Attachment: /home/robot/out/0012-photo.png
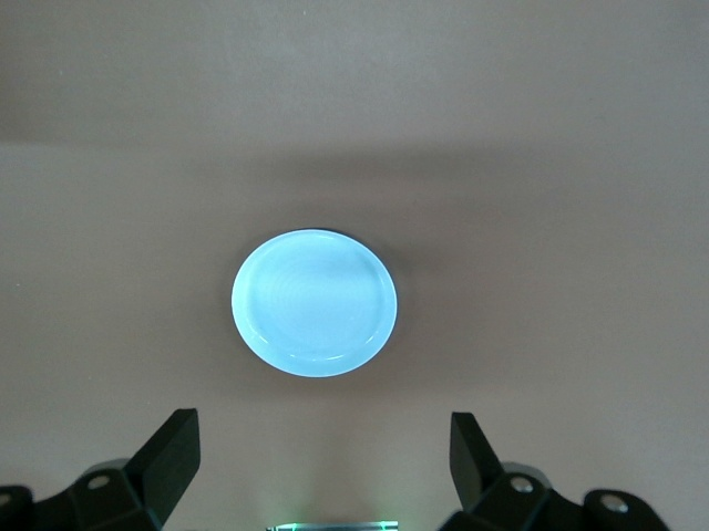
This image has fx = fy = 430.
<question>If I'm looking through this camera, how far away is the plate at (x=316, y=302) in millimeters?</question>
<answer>Around 502 mm</answer>
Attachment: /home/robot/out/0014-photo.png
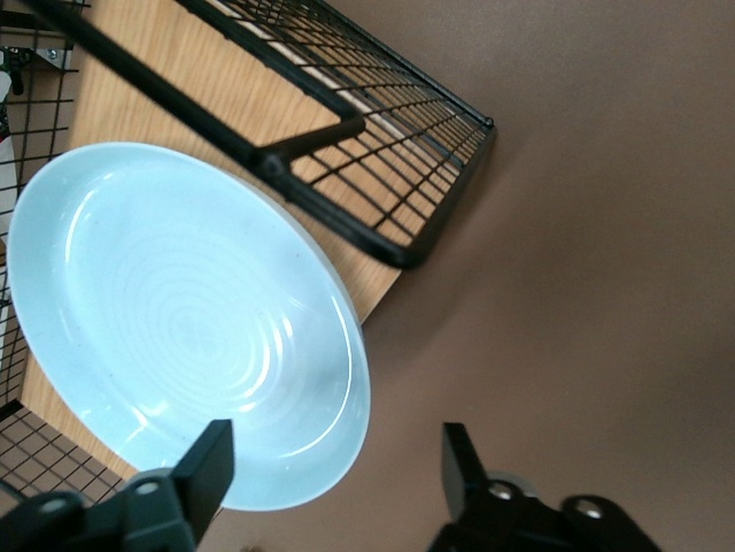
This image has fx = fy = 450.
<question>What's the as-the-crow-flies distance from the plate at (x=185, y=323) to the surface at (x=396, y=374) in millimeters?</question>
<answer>Around 230 mm</answer>
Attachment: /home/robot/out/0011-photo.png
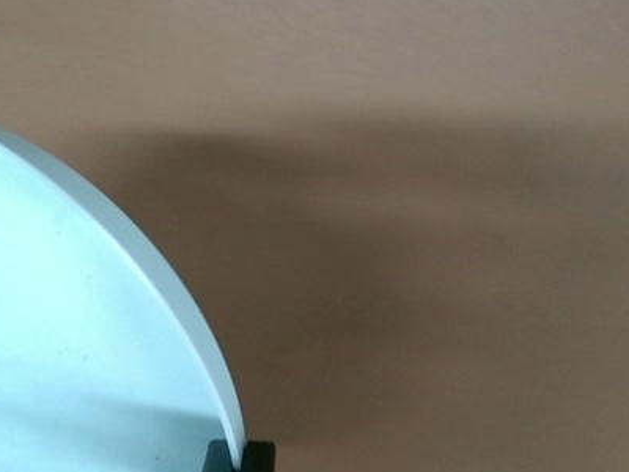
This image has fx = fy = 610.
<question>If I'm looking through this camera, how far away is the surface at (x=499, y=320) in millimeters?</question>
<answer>Around 336 mm</answer>
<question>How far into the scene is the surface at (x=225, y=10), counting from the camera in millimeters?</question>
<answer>Around 306 mm</answer>
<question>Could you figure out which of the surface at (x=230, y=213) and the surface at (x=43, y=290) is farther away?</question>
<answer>The surface at (x=230, y=213)</answer>
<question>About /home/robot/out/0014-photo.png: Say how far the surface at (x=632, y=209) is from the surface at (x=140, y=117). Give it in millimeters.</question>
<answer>Around 285 mm</answer>
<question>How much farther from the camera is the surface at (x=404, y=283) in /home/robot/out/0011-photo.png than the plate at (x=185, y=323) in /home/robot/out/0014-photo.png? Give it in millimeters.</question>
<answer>136 mm</answer>
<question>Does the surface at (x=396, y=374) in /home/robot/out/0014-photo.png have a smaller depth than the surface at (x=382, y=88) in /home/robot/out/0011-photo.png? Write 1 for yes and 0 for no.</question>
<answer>0</answer>
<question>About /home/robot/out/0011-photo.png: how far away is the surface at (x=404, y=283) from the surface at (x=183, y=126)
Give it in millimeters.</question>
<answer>Around 147 mm</answer>
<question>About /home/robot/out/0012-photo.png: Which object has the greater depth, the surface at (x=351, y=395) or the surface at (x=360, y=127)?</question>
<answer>The surface at (x=351, y=395)</answer>
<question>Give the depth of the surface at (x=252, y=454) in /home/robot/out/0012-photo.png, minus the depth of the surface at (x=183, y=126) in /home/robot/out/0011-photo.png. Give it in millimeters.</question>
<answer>263 mm</answer>
